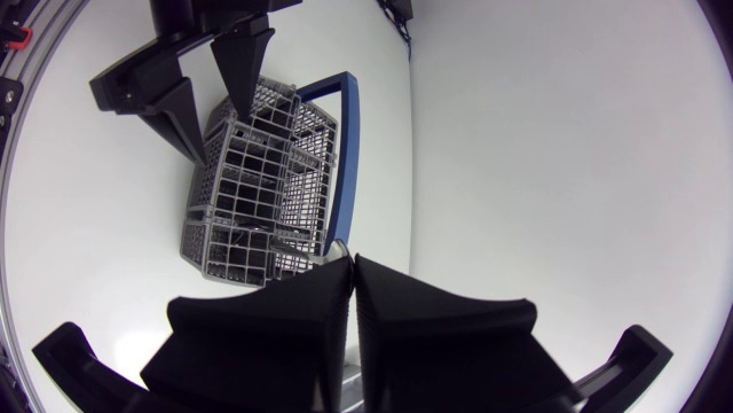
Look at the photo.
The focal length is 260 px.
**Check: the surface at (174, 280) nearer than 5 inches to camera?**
no

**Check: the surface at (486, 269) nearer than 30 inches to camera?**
yes

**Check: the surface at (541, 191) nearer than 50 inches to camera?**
yes

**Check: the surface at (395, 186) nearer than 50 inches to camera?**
yes

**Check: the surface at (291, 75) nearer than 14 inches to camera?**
no

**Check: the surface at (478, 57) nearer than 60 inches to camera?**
yes

